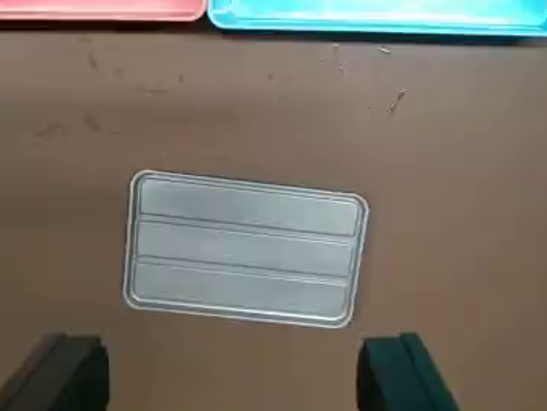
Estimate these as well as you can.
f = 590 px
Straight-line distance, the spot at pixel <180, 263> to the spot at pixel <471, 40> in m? 0.362 m
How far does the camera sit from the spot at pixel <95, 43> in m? 0.560 m
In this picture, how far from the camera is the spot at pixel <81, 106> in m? 0.575 m
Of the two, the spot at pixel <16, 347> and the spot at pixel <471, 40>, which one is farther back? the spot at pixel <16, 347>
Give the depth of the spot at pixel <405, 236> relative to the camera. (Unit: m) 0.606 m
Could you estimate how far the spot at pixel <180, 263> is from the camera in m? 0.615 m
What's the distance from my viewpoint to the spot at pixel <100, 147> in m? 0.586 m
